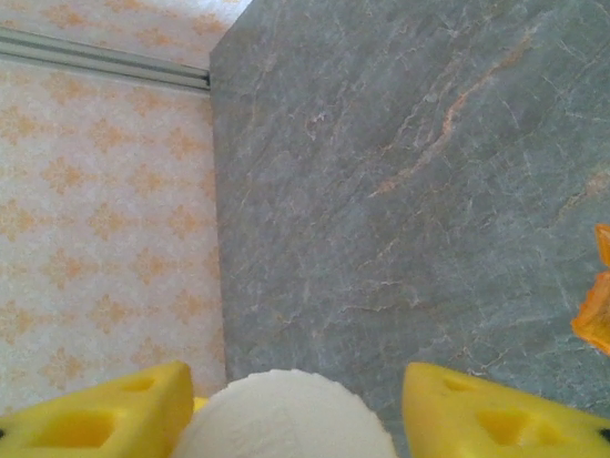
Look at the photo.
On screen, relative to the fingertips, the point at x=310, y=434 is lower.
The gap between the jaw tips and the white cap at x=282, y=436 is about 0.019 m.
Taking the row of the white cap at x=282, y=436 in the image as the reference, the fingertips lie above it.
